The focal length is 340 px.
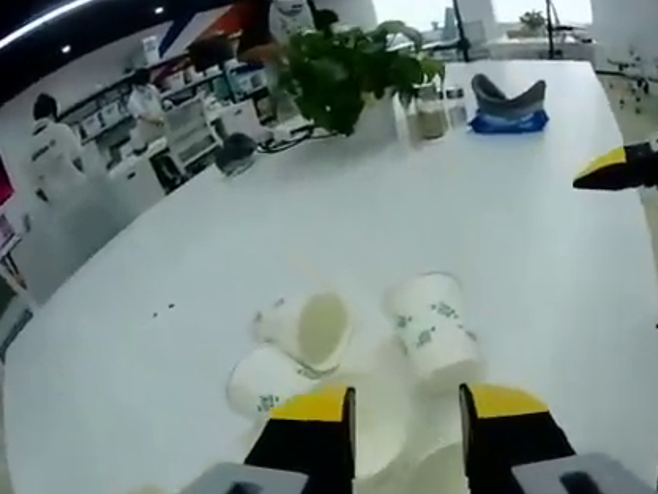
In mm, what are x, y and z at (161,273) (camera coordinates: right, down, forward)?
(-321, 53, 578)

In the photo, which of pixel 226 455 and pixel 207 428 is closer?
pixel 226 455

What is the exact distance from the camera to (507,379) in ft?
0.74

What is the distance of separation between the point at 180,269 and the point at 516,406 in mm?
585

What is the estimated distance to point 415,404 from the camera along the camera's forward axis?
0.798 feet

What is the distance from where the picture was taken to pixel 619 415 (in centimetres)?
15.4

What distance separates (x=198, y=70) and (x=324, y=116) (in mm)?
3447

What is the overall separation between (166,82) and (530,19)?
5.06 m

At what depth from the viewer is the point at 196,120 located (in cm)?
263.8

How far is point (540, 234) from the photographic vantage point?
0.34 metres

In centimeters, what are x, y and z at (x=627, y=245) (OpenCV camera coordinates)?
(33.5, 0.3, 26.9)

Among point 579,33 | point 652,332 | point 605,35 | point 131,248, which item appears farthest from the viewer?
point 605,35

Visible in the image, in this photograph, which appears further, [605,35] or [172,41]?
[172,41]

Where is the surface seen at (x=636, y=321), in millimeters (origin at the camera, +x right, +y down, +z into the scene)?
(271, 75, 201)

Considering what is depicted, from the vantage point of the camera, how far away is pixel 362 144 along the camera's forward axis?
2.567ft

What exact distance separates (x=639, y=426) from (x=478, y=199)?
371mm

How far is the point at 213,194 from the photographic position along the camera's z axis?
2.758ft

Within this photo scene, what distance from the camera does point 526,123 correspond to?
22.35 inches

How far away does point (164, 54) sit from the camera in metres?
4.29

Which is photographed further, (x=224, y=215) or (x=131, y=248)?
(x=131, y=248)

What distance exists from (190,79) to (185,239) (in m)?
4.92

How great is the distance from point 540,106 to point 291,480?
0.75 metres

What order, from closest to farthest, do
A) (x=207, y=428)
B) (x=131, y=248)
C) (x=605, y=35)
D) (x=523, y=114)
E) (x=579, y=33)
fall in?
(x=207, y=428) < (x=523, y=114) < (x=131, y=248) < (x=579, y=33) < (x=605, y=35)
